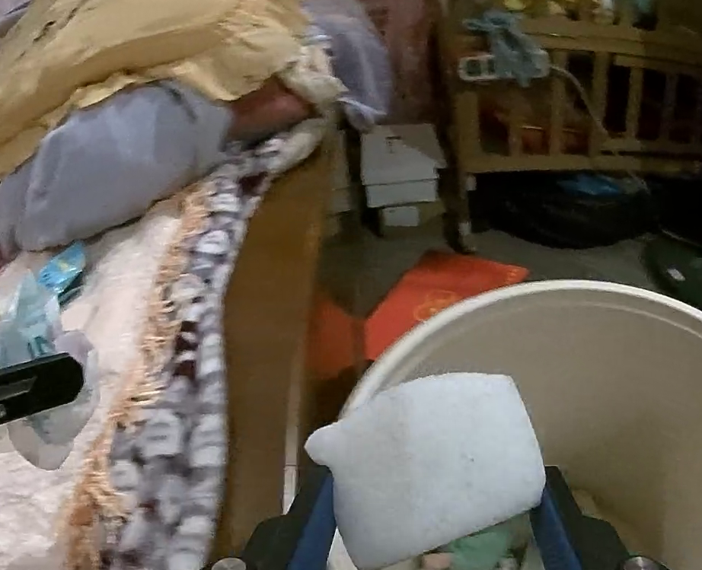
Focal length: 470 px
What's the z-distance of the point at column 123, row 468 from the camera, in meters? 0.214
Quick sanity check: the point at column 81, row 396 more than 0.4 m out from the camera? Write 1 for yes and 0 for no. 0
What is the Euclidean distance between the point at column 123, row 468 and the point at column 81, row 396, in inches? 2.9
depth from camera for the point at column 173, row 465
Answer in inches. 8.2
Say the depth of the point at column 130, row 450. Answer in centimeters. 22.2
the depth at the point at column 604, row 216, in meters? 0.966
